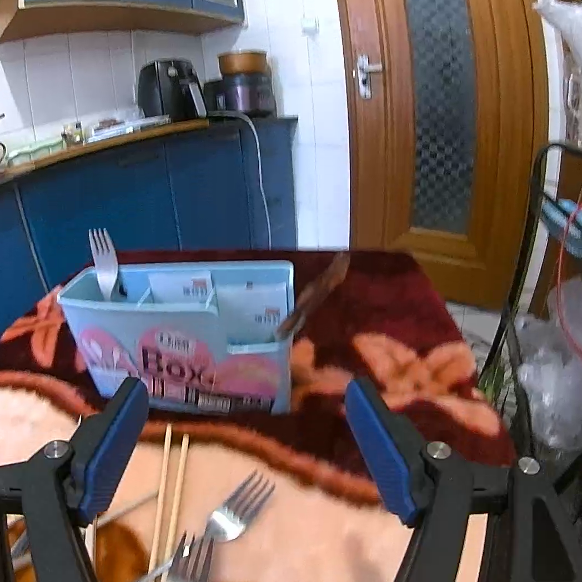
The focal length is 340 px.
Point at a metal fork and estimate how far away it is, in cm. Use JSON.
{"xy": [189, 570], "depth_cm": 15.3}
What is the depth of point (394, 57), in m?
0.977
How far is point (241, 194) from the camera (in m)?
1.288
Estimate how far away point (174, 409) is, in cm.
27.8
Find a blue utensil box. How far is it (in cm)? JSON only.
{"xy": [171, 337], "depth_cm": 23.9}
